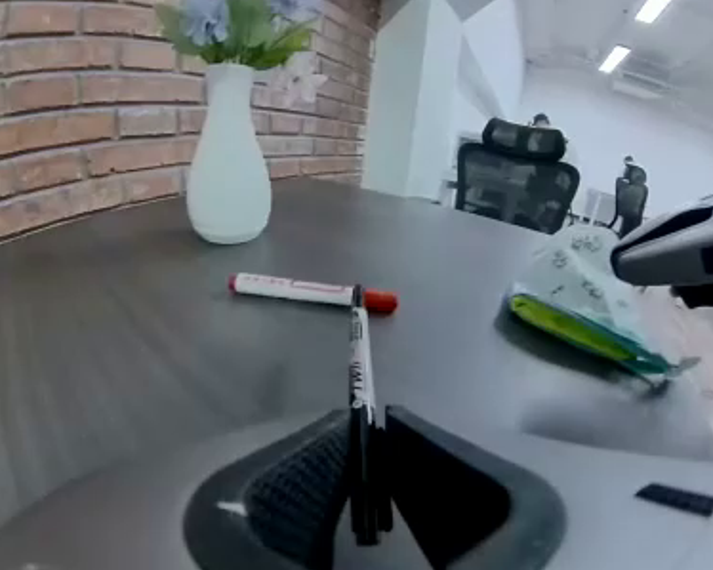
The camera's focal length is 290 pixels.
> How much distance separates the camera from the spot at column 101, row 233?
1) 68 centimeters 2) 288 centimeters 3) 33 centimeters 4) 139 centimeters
3
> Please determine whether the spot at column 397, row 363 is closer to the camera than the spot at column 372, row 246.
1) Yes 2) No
1
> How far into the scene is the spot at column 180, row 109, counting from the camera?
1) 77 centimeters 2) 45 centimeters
2
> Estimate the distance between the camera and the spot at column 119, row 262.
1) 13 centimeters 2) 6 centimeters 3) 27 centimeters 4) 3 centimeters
3
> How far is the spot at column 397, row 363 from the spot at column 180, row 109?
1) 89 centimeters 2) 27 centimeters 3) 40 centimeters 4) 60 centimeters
4
